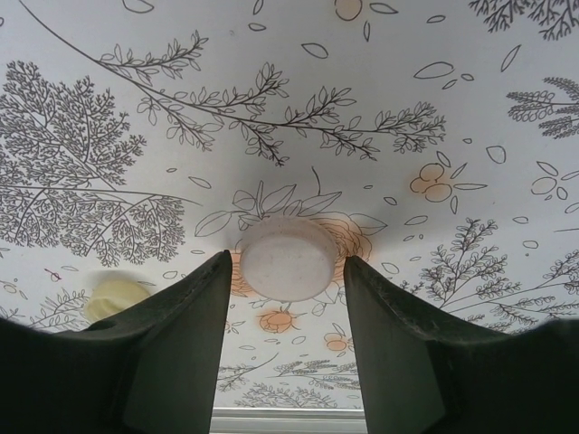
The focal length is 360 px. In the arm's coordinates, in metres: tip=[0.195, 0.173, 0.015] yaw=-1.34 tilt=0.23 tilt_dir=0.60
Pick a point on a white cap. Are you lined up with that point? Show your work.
White cap: pixel (288, 253)
Where the gripper would land: (287, 261)
Gap right in the image ~ 0.001 m
Gap up in the image ~ 0.011 m
Image right, in the arm's axes = (cos(yaw), sin(yaw)) = (cos(-1.34), sin(-1.34)) = (0.229, -0.973)
Image up, in the arm's axes = (-sin(yaw), cos(yaw)) = (0.973, 0.229)
Move = gap right * image right + gap up * image up = 0.001 * (0.229, -0.973) + 0.011 * (0.973, 0.229) = (0.011, 0.002) m
New position = tip + move = (0.195, 0.173) + (0.011, 0.002) = (0.206, 0.175) m
Distance to move = sqrt(0.011**2 + 0.002**2) = 0.011 m
Lined up (within 0.02 m)? 0.011 < 0.02, so yes
